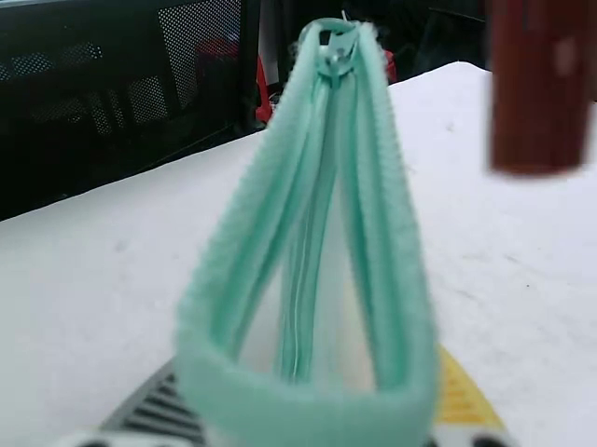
<question>Depth reading at point x=195, y=242?</question>
<answer>38.8 centimeters</answer>
<question>Depth reading at point x=79, y=27?</question>
<answer>45.0 centimeters</answer>
<question>Depth reading at point x=152, y=226?</question>
<answer>40.9 centimeters</answer>
<question>Depth reading at point x=443, y=269?</question>
<answer>34.6 centimeters</answer>
